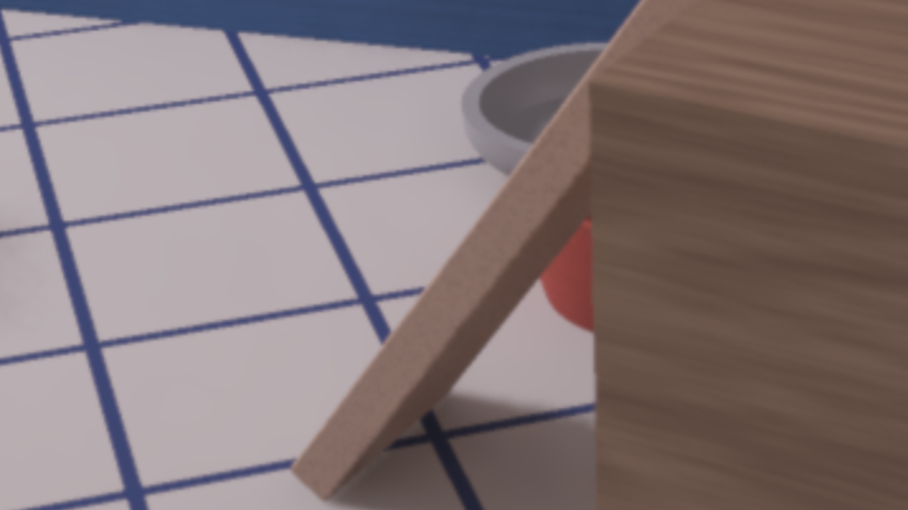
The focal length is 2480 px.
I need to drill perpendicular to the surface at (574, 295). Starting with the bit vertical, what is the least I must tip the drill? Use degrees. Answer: 80°
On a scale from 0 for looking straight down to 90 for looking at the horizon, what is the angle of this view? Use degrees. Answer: 62°
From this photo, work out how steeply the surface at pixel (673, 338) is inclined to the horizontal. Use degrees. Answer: 90°
